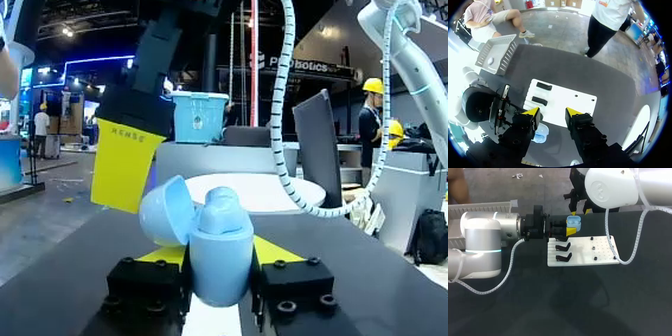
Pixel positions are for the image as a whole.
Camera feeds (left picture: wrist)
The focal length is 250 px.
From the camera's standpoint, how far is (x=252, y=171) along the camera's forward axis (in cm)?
141.8

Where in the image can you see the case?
[217, 238]

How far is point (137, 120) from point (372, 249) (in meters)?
0.526

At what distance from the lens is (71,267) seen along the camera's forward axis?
335 mm

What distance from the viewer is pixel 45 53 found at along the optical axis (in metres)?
5.395

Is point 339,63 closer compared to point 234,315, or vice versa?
point 234,315

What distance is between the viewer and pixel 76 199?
8.858 ft

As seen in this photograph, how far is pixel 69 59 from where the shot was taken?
18.248 feet

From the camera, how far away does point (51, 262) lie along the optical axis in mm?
334

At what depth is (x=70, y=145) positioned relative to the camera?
5.733 metres

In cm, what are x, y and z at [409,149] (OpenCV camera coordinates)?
(151.1, -10.9, 162.3)

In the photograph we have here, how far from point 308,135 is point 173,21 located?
124.1 centimetres

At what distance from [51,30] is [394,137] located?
25.761ft

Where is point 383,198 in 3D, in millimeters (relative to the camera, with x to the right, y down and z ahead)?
(1340, 285, 1792)

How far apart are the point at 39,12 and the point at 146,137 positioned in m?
4.095

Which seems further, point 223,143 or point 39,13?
point 39,13

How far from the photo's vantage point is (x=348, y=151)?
2.391 m

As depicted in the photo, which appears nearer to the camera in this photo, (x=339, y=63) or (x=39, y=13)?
(x=39, y=13)
